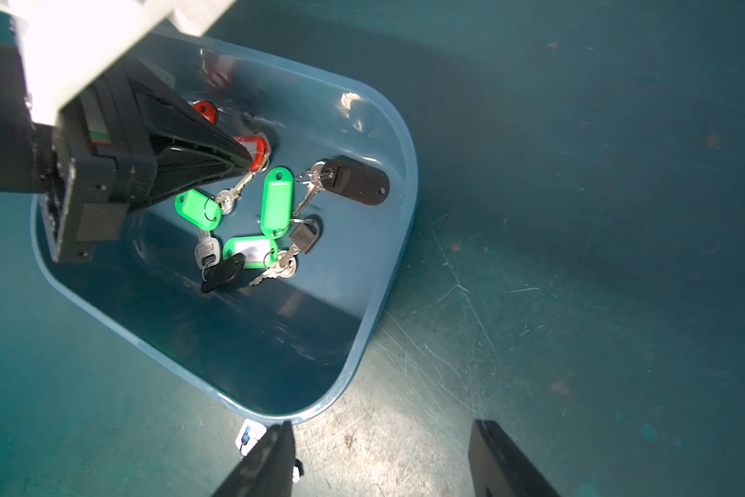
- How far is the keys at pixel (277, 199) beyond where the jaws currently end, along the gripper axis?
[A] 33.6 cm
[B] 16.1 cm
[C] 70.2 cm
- [B]
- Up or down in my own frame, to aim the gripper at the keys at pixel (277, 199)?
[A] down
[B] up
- [B]
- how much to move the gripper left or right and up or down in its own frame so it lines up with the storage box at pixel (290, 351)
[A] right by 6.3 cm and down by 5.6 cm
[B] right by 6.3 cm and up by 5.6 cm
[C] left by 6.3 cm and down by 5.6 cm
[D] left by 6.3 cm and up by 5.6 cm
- [C]
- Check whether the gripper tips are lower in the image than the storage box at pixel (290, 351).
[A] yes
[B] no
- [A]
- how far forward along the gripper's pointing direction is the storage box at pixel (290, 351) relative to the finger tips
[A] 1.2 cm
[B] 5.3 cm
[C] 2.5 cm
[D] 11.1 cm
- [D]
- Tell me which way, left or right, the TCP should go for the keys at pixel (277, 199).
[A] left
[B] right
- [A]
